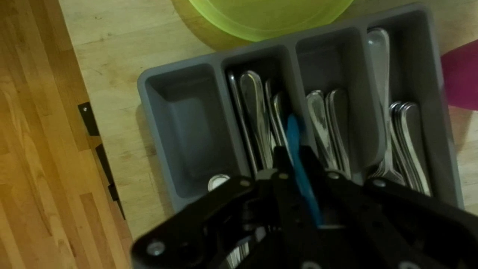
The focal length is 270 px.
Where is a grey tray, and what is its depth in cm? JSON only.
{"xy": [192, 131], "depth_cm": 27.5}
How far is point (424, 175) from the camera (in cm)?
26.1
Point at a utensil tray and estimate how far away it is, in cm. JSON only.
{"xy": [292, 52], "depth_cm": 22.8}
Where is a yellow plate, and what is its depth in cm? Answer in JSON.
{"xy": [270, 16], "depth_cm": 26.7}
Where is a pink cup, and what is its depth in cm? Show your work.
Pixel: (463, 76)
Edges: (459, 47), (459, 107)
Apparent span = 107 - 47 = 60 px
True span ≈ 5.4 cm
Depth = focal length * true span / apparent span = 270 * 5.4 / 60 = 24.3 cm
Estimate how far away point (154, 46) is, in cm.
26.9
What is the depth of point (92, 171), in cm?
121.5
